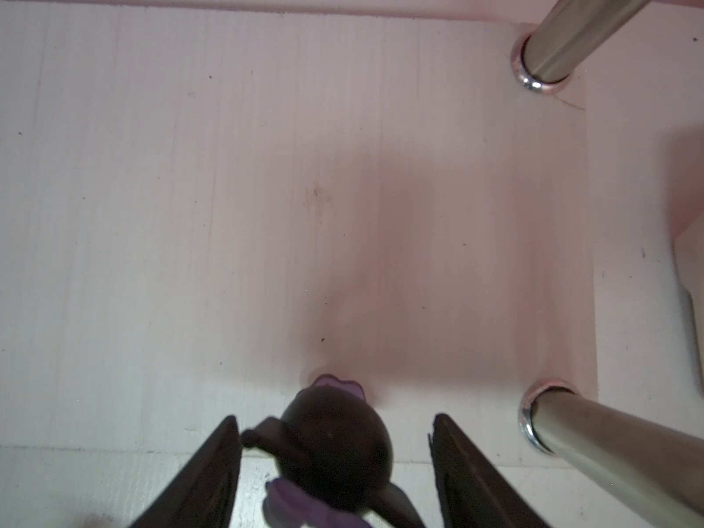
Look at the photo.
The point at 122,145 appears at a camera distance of 0.14 m.
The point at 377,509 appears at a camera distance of 0.08 m.
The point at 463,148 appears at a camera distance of 0.15 m.
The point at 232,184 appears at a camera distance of 0.14 m.
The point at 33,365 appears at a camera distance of 0.13 m.
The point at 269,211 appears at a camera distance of 0.14 m.
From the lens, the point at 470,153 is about 0.15 m away.
